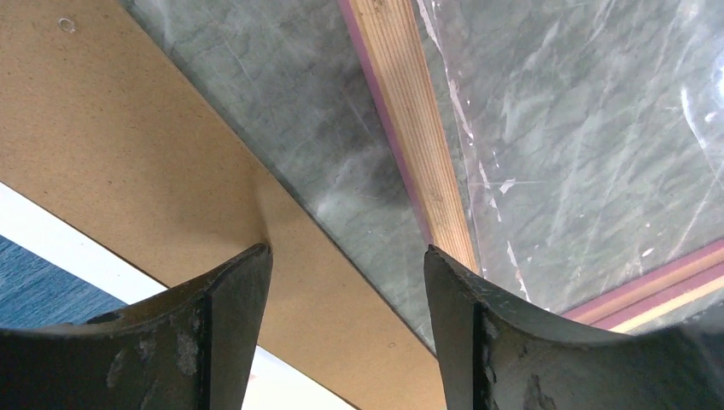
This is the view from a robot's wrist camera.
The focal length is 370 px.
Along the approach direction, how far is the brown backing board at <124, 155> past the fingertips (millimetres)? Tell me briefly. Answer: Around 6 mm to go.
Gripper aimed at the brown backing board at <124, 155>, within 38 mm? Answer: no
